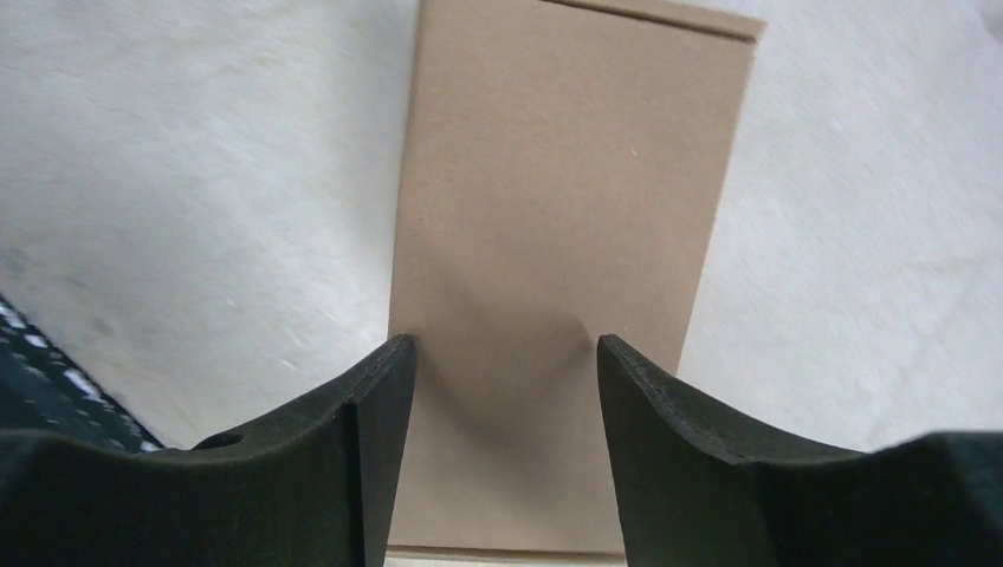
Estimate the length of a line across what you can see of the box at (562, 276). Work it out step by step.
Physical span ≈ 9.4 cm
Endpoints: (394, 259), (695, 291)
Apparent span = √((695 − 394)² + (291 − 259)²) = 303 px
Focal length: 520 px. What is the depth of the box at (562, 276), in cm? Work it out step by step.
Depth = focal length × physical span ÷ apparent span = 520 × 9.4 ÷ 303 = 16.1 cm
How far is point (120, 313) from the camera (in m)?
0.19
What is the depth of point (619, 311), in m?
0.16
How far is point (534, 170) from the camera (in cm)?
14.7
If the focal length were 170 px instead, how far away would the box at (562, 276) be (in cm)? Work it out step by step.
Depth = focal length × physical span ÷ apparent span = 170 × 9.4 ÷ 303 = 5.3 cm
